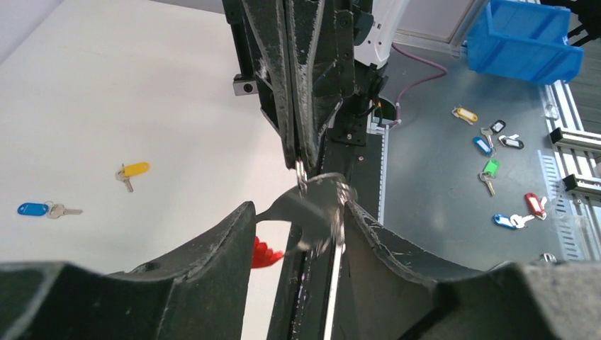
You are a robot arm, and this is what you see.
Q1. Does the camera see the surface at (305,133) from a shorter distance than the surface at (467,128)? Reply YES or NO.
A1. YES

Q2. Along the viewing direction, how far away is the surface at (372,227) in cm? Digits only.
A2. 10.7

Q3. Give me the range from the camera to the surface at (74,204). Answer in cm. Digits only.
A3. 53.0

Q4. what is distance of the surface at (156,91) to the camera
Answer in cm. Digits only.
A4. 66.4

